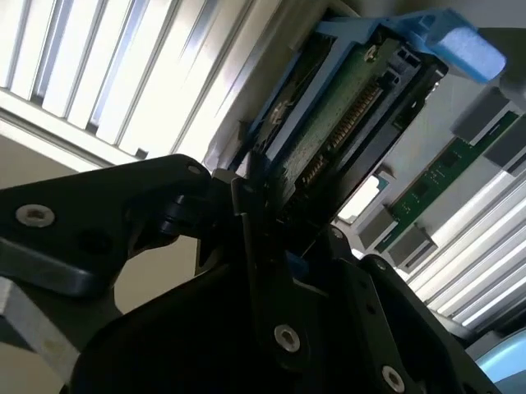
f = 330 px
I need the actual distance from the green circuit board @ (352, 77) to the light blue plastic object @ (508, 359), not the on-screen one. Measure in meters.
0.357
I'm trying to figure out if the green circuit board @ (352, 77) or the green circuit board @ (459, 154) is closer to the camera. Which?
green circuit board @ (352, 77)
